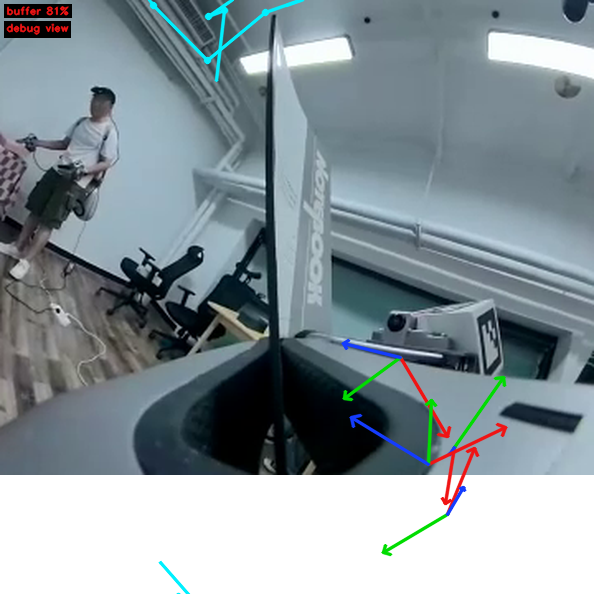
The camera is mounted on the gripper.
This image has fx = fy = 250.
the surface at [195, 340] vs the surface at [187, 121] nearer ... surface at [195, 340]
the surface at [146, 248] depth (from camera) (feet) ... 9.6
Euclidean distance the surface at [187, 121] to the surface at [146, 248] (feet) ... 5.9
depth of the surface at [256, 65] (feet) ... 6.6
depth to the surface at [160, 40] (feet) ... 6.6
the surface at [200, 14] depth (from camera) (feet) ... 6.0
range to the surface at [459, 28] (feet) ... 4.5
